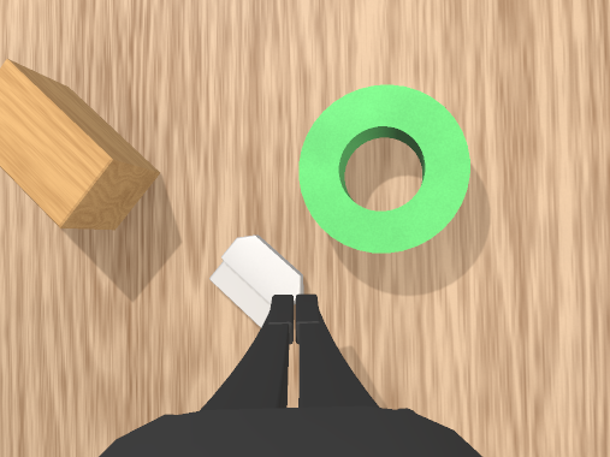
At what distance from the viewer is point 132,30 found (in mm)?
212

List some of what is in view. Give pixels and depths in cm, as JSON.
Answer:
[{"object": "block", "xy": [65, 153], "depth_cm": 17.5}, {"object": "plug", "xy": [255, 277], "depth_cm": 18.7}]

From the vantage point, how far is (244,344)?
19.6cm

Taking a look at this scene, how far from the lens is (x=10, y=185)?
224mm

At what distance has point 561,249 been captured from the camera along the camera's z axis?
17.1cm

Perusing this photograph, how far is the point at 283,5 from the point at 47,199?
5.05 inches

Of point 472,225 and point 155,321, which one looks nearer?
point 472,225

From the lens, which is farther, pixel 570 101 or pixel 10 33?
pixel 10 33

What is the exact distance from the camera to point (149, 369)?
205 mm

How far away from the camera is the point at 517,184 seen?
0.175m

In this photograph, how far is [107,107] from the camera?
0.700ft

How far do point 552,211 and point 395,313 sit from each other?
73 millimetres

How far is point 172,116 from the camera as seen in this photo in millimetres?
206

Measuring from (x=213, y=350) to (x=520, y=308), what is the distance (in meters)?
0.129

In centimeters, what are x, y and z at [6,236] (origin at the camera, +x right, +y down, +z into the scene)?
(-14.9, 0.4, 22.3)

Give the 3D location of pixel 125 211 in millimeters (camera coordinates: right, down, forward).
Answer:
(-83, -8, 205)

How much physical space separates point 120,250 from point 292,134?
0.320ft
